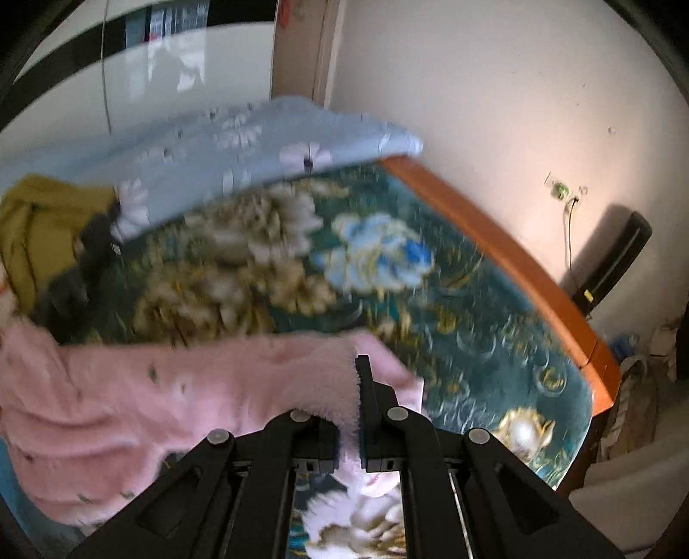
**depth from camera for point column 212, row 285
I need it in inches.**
14.2

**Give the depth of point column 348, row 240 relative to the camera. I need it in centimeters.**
45.3

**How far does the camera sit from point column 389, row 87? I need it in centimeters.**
169.4

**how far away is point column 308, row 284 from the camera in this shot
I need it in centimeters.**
38.2

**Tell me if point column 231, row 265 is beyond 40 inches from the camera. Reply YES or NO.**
NO

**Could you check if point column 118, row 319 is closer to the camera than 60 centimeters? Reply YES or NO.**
YES

